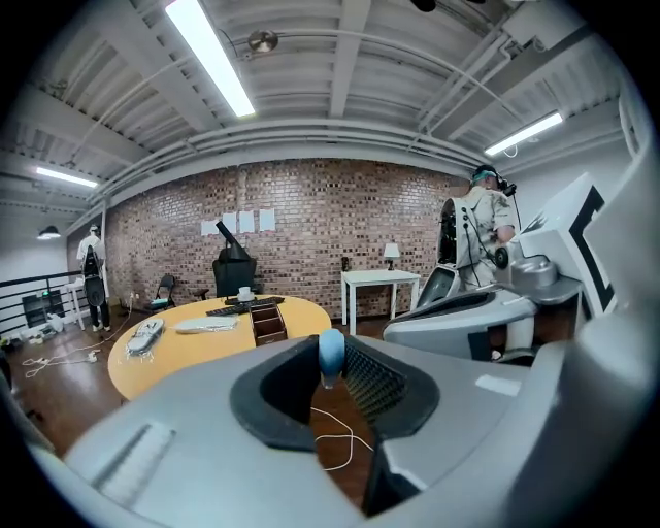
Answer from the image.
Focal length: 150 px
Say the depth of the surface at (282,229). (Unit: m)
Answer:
2.04
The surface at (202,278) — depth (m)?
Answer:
1.97
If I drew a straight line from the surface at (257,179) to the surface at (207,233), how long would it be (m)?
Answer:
1.08
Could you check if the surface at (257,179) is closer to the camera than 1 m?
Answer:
no
